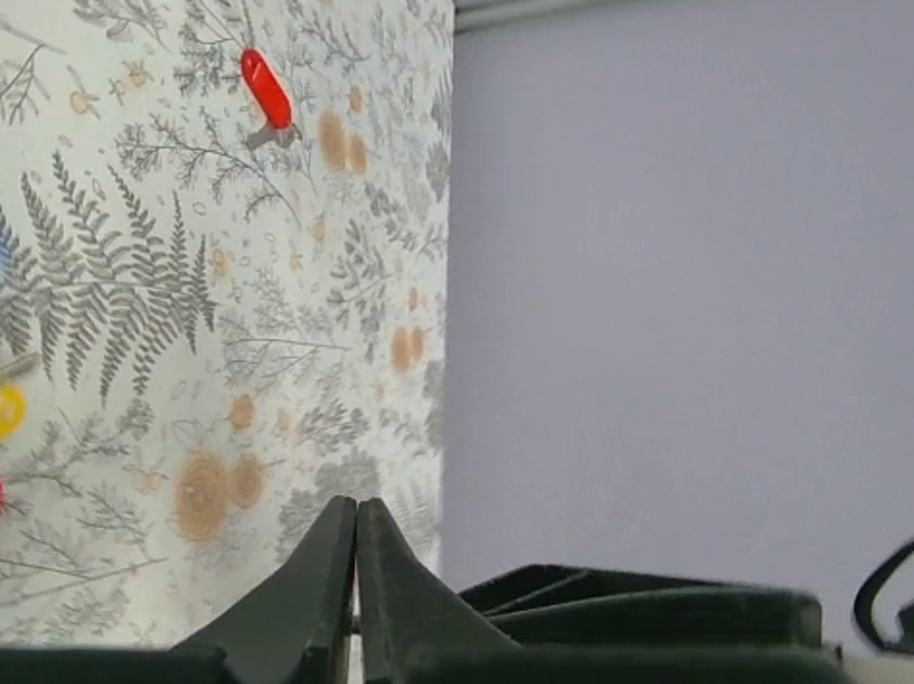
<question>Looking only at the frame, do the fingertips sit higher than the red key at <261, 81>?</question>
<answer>no</answer>
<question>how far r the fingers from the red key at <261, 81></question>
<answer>35 cm</answer>
